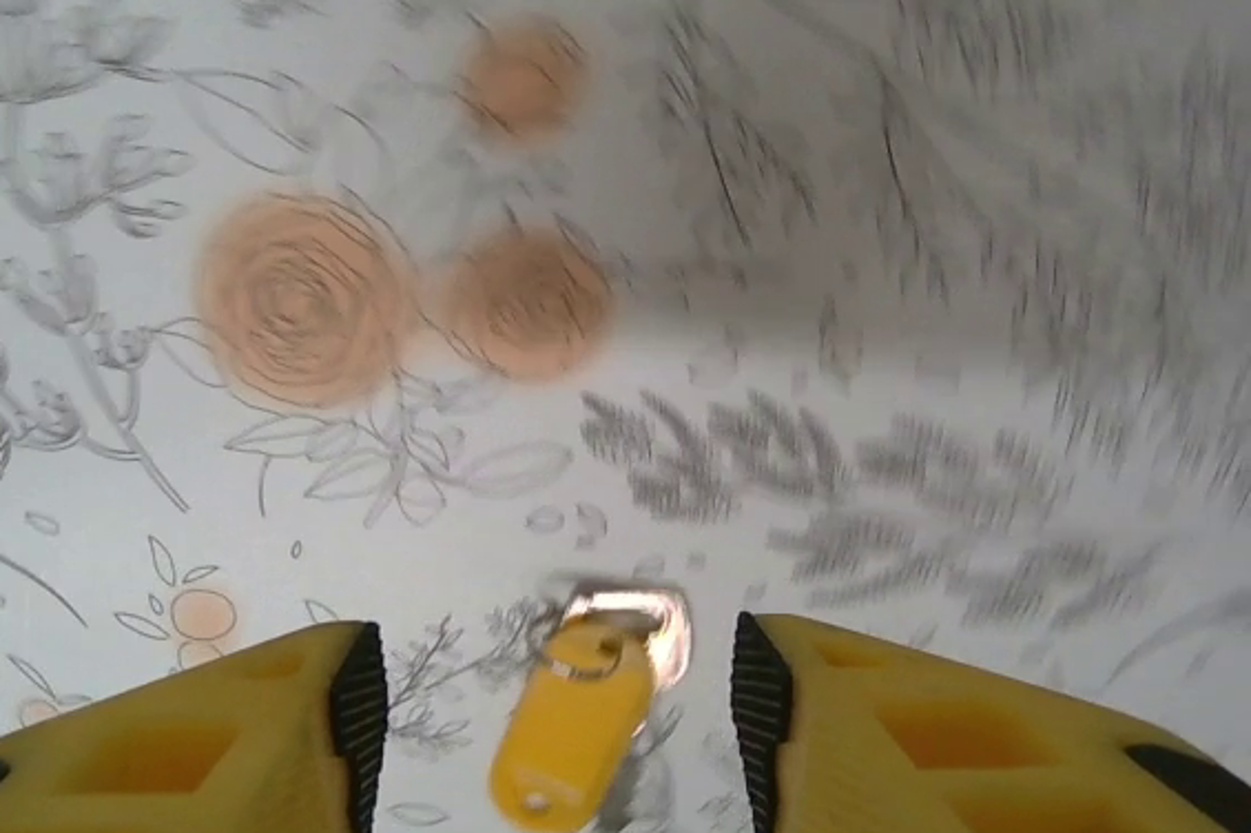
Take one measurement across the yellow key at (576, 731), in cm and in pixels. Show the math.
Actual size ~ 2.1 cm
Edge pixels: (521, 704), (622, 754)
Size in pixels = sqrt((622 - 521)**2 + (754 - 704)**2) = 113 px
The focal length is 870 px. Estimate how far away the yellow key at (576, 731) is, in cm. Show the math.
Distance from the camera = focal length * actual size / size in pixels = 870 * 2.1 / 113 = 16.2 cm
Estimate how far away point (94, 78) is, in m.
0.151
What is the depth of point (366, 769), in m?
0.086
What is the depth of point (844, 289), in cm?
15.2
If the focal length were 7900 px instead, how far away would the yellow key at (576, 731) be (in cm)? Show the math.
Distance from the camera = focal length * actual size / size in pixels = 7900 * 2.1 / 113 = 146.8 cm
